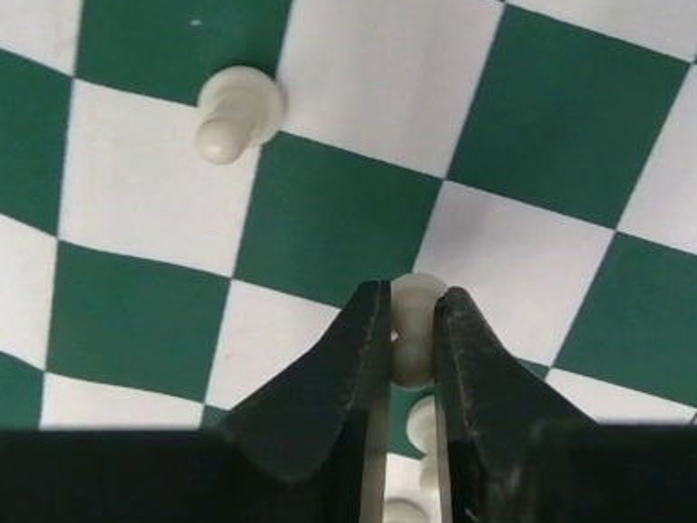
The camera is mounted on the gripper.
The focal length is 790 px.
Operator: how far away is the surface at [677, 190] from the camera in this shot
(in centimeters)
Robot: 15.1 centimeters.
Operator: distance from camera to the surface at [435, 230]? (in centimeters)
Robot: 16.2 centimeters.
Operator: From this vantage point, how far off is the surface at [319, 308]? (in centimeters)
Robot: 17.6 centimeters.
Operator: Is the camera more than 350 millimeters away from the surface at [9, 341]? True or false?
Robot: False.
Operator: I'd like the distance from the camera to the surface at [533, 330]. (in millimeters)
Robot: 172 millimeters.
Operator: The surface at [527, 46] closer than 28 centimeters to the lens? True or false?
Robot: True.
